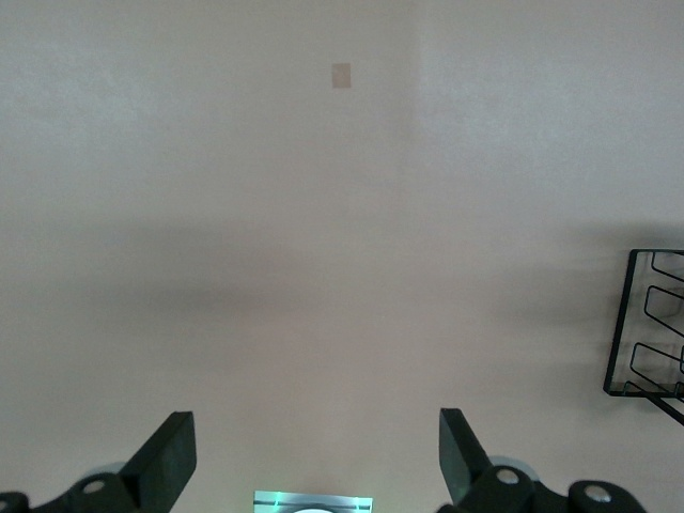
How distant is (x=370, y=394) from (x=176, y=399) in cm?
29.6

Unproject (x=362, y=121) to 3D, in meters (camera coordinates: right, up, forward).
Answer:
(0.023, 0.182, 0.540)

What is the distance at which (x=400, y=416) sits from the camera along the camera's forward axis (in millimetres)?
637

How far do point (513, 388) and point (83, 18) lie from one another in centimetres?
77.3

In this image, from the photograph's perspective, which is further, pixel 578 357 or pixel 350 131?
pixel 578 357

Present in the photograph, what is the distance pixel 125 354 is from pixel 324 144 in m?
0.425

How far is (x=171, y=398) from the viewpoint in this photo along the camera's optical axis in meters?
0.631

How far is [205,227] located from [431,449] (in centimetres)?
48.2

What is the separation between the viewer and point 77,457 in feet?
2.147

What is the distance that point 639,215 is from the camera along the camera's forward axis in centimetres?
56.7

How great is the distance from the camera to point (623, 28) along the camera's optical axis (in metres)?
0.514

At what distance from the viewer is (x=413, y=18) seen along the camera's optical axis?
51.1cm

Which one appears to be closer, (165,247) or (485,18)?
(485,18)

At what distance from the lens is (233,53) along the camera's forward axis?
0.521 m

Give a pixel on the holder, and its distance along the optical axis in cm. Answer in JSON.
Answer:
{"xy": [643, 353], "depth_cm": 61.3}

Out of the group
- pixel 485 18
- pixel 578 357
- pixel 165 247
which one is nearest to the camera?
pixel 485 18

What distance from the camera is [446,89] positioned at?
530mm

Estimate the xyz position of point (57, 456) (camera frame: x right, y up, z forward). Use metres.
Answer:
(-0.459, -0.312, 0.654)
